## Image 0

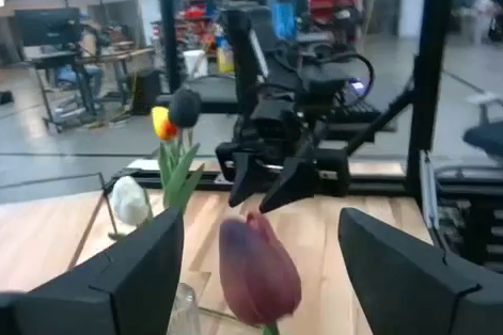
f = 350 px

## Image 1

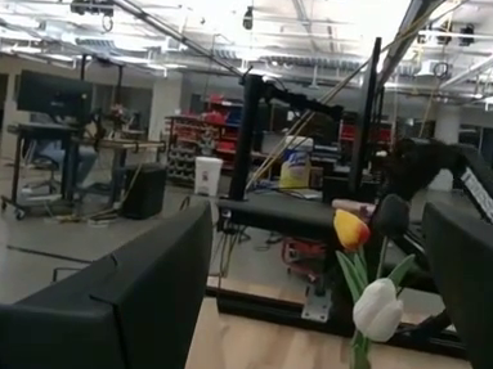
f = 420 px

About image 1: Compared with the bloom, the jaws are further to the left in the image.
